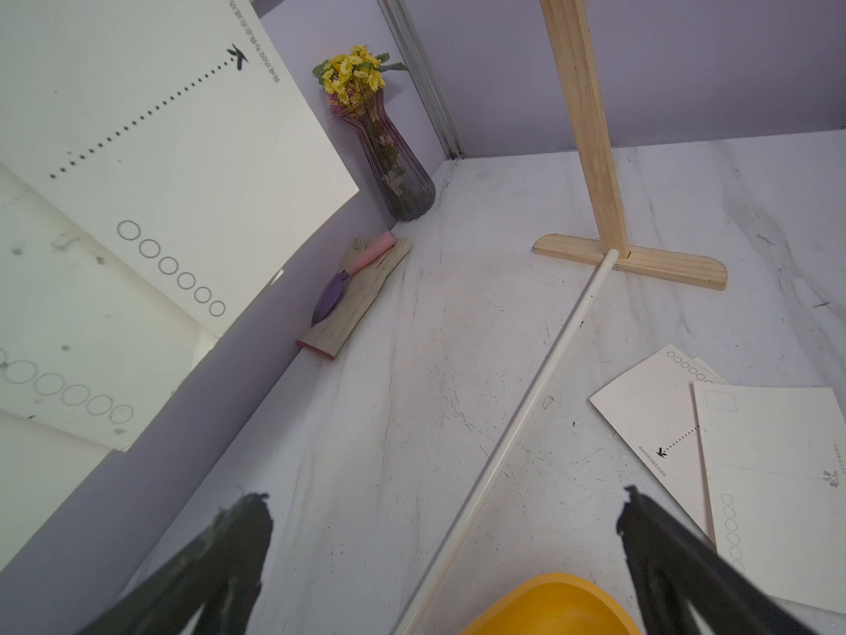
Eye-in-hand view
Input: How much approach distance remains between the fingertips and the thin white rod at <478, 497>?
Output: 6.7 inches
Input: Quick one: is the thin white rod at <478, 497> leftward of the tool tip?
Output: no
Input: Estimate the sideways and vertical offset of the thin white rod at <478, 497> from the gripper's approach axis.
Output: 1.0 inches to the right, 8.5 inches down
